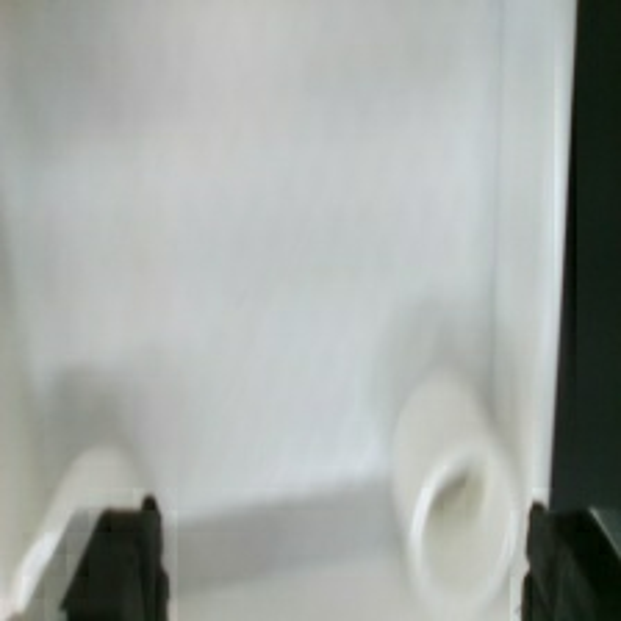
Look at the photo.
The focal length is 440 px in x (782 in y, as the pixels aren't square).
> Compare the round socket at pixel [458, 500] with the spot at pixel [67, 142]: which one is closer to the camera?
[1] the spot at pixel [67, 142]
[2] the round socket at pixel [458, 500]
[1]
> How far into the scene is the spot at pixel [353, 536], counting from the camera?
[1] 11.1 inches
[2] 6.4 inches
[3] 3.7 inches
[2]
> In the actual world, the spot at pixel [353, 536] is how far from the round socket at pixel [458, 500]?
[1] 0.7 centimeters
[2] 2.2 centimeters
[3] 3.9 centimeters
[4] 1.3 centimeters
[3]
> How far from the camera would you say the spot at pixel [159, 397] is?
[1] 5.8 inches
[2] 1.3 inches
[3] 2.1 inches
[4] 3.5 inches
[1]
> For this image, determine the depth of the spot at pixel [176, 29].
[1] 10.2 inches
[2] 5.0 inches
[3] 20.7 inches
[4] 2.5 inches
[2]
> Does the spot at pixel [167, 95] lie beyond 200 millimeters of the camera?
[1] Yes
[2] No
[2]
